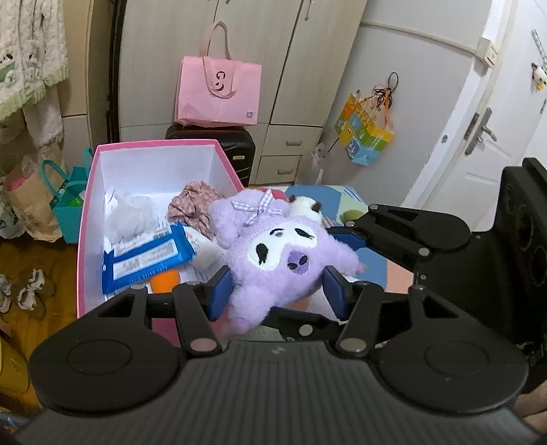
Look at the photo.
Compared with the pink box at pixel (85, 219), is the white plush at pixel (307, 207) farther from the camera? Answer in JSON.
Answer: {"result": true}
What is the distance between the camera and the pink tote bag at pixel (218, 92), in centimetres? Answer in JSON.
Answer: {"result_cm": 86.6}
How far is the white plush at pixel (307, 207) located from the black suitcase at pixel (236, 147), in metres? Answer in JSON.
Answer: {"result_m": 0.630}
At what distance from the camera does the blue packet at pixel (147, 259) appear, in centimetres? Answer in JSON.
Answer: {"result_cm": 27.6}
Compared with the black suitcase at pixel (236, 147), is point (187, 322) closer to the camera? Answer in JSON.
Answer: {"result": true}
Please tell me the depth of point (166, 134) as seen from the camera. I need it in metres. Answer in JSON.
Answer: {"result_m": 0.909}
